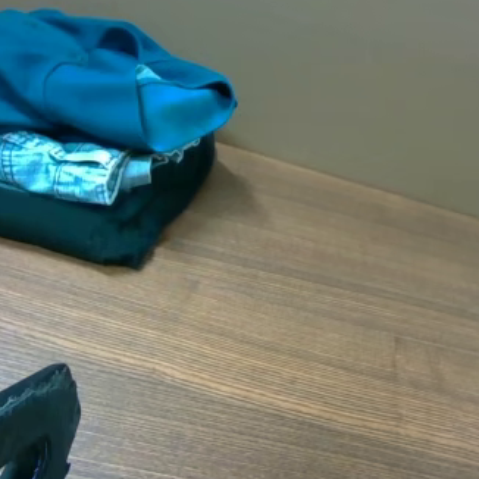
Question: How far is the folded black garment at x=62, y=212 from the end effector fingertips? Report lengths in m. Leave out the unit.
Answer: 0.330

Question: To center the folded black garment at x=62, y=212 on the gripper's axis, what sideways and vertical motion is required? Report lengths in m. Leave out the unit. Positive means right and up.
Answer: [-0.191, -0.082]

